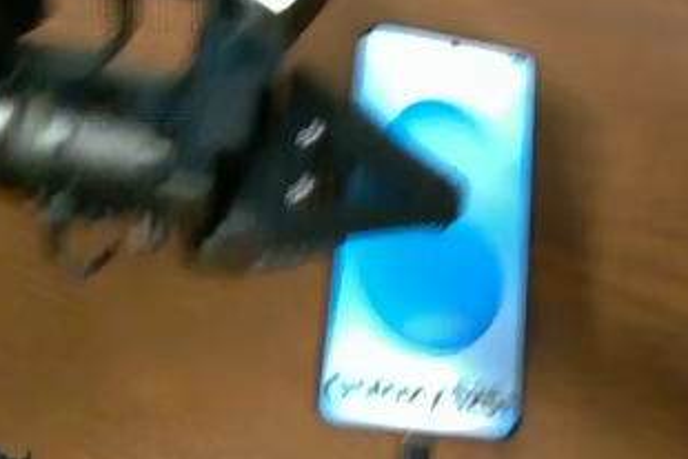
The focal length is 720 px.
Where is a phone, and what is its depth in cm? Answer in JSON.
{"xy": [425, 335], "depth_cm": 24.9}
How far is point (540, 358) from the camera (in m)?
0.362
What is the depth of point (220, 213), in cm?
23.5
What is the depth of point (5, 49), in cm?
23.0
